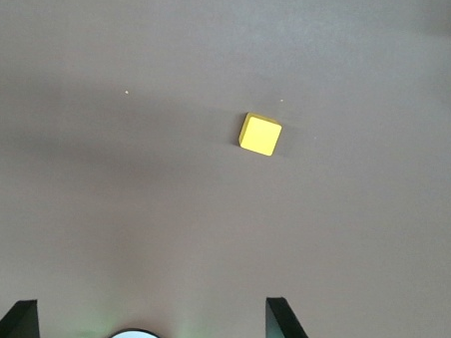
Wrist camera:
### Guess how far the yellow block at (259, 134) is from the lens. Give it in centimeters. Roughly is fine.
around 58 centimeters

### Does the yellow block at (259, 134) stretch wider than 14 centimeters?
nope

